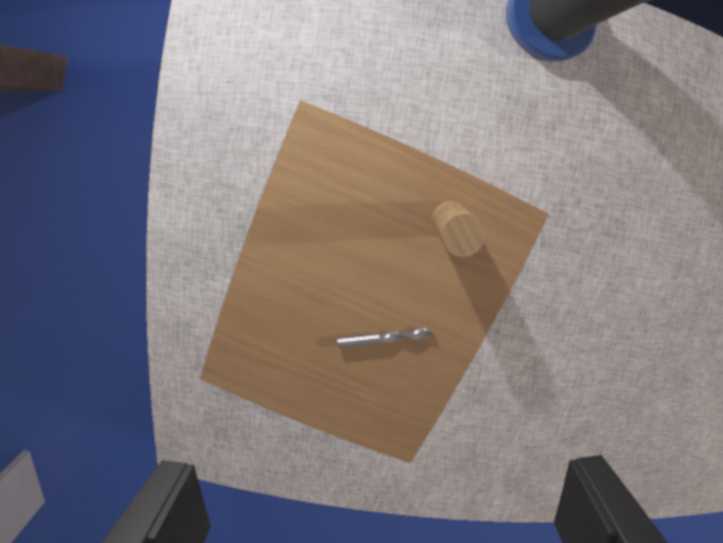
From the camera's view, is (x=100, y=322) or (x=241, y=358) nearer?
(x=241, y=358)

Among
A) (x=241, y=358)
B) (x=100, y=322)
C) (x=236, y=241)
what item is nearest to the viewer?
(x=236, y=241)

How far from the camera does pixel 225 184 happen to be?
17.68 inches

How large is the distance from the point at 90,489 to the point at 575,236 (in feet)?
6.08

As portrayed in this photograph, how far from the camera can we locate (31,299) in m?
1.26

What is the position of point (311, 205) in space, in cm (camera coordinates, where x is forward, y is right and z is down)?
(45.0, -4.9, -6.4)

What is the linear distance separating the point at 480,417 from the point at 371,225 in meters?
0.25

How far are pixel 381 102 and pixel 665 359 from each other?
44.1cm

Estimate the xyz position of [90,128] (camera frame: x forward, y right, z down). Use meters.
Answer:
(1.105, -0.753, -0.397)

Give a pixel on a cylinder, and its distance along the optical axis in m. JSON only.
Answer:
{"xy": [458, 229], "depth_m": 0.361}

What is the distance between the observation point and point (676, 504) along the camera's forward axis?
1.758 ft

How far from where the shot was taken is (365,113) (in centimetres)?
42.4

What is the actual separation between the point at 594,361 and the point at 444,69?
354 millimetres

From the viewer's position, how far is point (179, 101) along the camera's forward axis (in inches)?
16.86

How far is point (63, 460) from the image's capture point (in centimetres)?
143.5

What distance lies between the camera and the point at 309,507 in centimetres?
139.6

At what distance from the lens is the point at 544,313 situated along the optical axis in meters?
0.47
